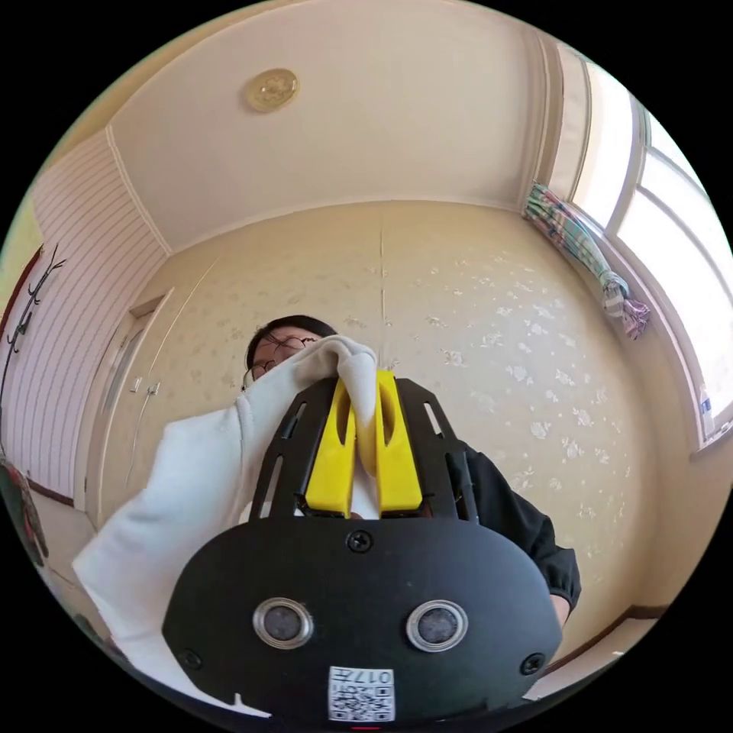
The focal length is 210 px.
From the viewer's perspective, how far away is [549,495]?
480 mm

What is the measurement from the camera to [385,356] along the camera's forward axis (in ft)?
2.525
